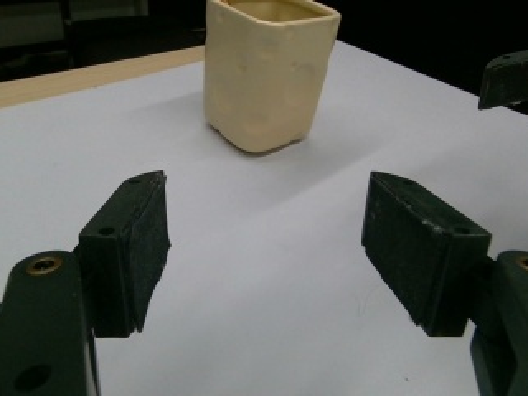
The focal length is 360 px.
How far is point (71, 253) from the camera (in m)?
0.076
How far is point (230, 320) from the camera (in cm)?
19.3
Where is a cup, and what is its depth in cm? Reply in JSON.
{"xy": [269, 37], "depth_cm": 23.7}
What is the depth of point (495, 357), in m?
0.065
